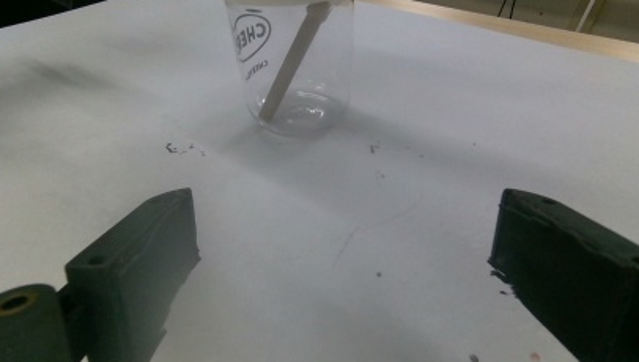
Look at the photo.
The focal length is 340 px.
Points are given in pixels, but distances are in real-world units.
How far from point (310, 46) is point (493, 280)? Roughly is fine.
Straight line: 0.15 meters.
Determine whether point (310, 46) is positioned farther from the camera than point (131, 87). Answer yes or no.
no
Which sits closer to the camera, point (296, 139) or point (493, 280), in this frame?
Point (493, 280), it seems.
What is the distance between the camera and point (452, 117)? Roughly is fine.
Looks like 0.24 meters.
I'd like to know which is nearer the camera: point (466, 144) or point (358, 232).
Point (358, 232) is nearer.
I want to know how far point (452, 117) is from point (296, 139). Roughly is fine.
It's about 0.11 meters.
